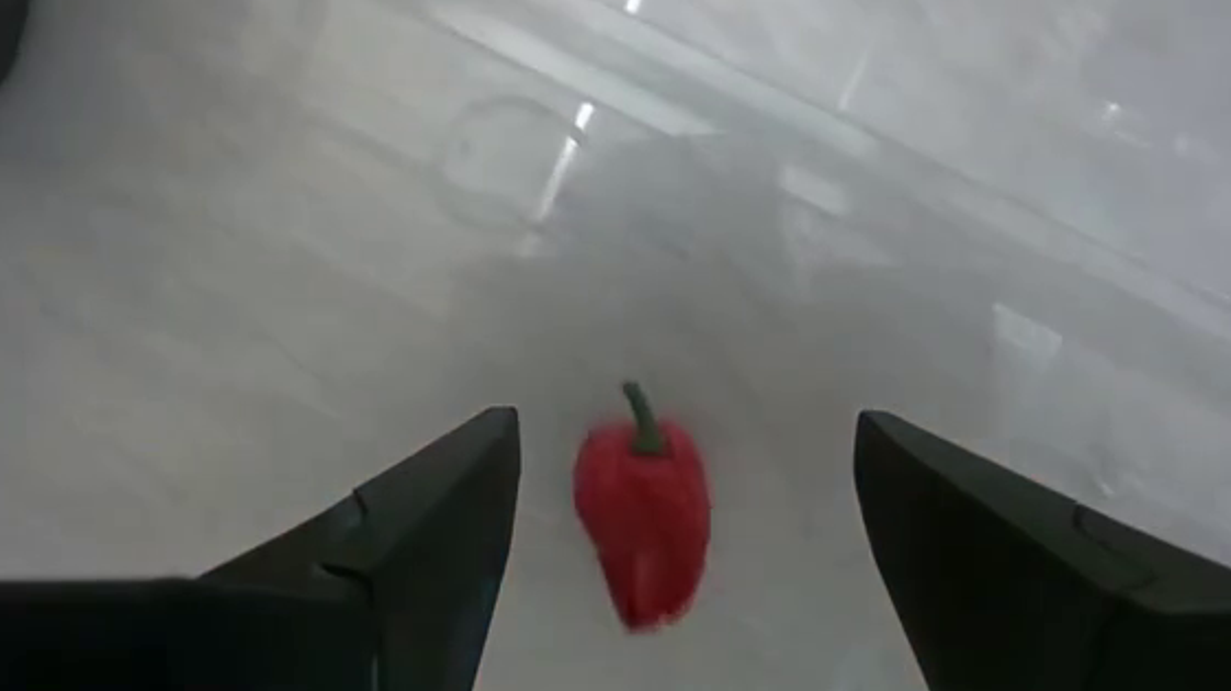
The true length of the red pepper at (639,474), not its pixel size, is thirty-seven millimetres.
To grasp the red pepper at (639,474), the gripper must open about twenty-four millimetres.
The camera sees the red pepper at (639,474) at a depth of one hundred thirty-two millimetres.
